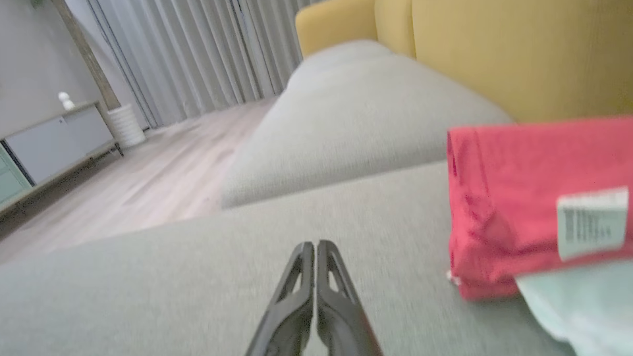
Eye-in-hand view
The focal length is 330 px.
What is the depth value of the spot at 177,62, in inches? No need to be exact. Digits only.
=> 141
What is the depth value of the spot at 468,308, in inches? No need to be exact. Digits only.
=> 7
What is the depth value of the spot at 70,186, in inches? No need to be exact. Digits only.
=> 95
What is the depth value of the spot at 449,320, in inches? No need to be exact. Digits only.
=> 7
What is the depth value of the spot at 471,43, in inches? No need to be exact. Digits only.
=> 31
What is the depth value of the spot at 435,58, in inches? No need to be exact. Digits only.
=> 44
